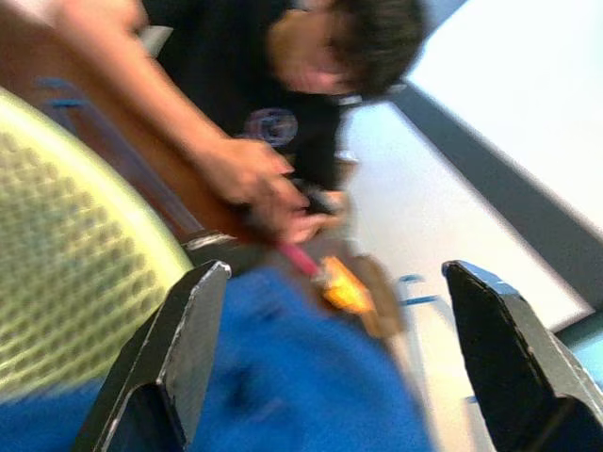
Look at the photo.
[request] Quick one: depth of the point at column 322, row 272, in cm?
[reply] 60.0 cm.
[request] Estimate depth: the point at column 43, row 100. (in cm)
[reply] 40.5 cm.
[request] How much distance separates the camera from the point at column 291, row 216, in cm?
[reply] 49.3 cm.
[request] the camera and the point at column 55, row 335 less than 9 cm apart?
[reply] No.
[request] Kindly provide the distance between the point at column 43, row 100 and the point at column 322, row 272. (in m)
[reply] 0.416 m.
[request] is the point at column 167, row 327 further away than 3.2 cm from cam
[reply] Yes.
